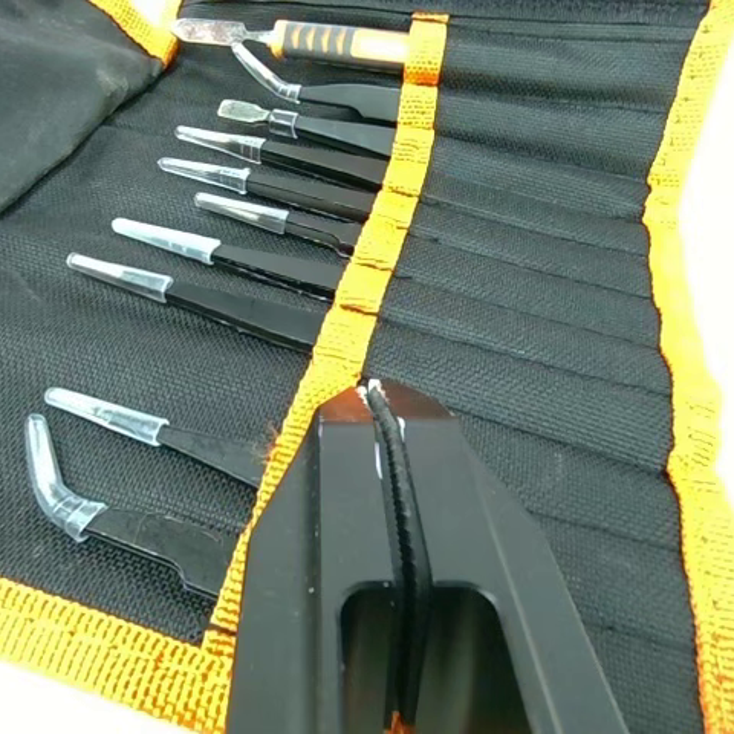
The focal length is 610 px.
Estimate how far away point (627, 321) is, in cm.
12.7
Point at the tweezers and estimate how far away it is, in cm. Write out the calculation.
Pixel: (337, 167)
Edges: (176, 131), (382, 176)
Size in the image = √((382 − 176)² + (176 − 131)²) = 211 px
Physical size ≈ 5.9 cm
Distance = focal length × physical size ÷ size in the image = 610 × 5.9 ÷ 211 = 17.1 cm
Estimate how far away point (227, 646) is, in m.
0.086
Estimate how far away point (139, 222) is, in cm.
14.5
